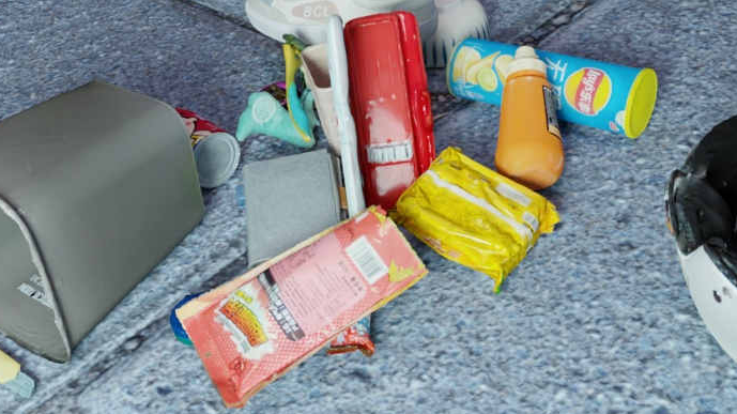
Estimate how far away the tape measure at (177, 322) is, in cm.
91.4
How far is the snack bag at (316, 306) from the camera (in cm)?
85.2
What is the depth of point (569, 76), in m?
1.004
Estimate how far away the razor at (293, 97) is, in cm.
108.5
